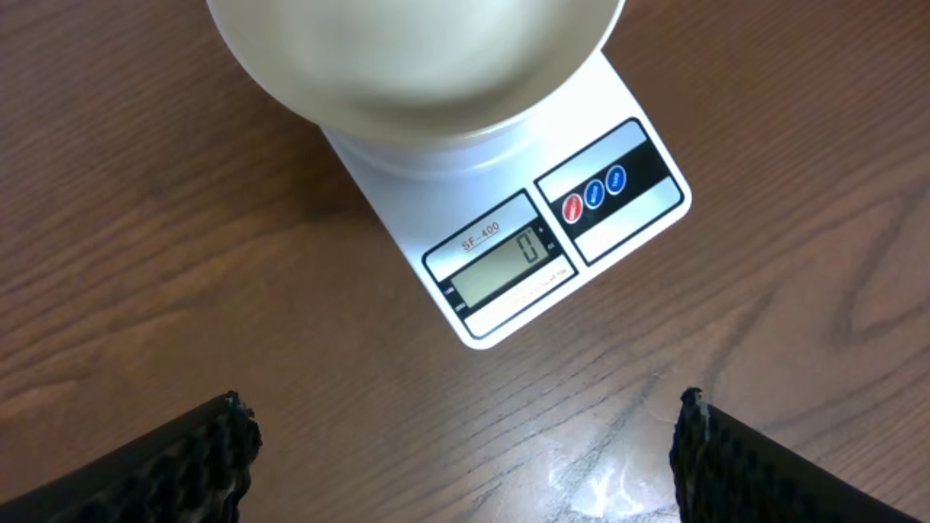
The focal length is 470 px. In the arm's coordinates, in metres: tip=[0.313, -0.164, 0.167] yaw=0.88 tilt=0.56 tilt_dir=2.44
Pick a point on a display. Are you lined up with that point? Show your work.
Display: at (520, 253)
Going straight down, the gripper lands at: (463, 353)
Error right in the picture ≈ 0.029 m
Error up in the picture ≈ 0.055 m
Picture right, in the arm's axes = (cos(yaw), sin(yaw)) = (cos(0.88), sin(0.88)) = (0.637, 0.771)
Picture up, in the arm's axes = (-sin(yaw), cos(yaw)) = (-0.771, 0.637)
Move = error right × picture right + error up × picture up = 0.029 × (0.637, 0.771) + 0.055 × (-0.771, 0.637) = (-0.024, 0.057) m
Target = tip + move = (0.313, -0.164) + (-0.024, 0.057) = (0.289, -0.107) m
Length of the move = √((-0.024)² + 0.057²) = 0.062 m
Lined up (within 0.02 m)? 0.062 ≥ 0.02, so no
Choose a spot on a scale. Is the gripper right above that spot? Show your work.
Scale: at (557, 193)
Going straight down, the gripper lands at: (463, 353)
Error right in the picture ≈ 0.049 m
Error up in the picture ≈ 0.087 m
Picture right, in the arm's axes = (cos(yaw), sin(yaw)) = (cos(0.88), sin(0.88)) = (0.637, 0.771)
Picture up, in the arm's axes = (-sin(yaw), cos(yaw)) = (-0.771, 0.637)
Move = error right × picture right + error up × picture up = 0.049 × (0.637, 0.771) + 0.087 × (-0.771, 0.637) = (-0.036, 0.093) m
Target = tip + move = (0.313, -0.164) + (-0.036, 0.093) = (0.277, -0.071) m
Length of the move = √((-0.036)² + 0.093²) = 0.100 m
Lined up (within 0.02 m)? 0.100 ≥ 0.02, so no
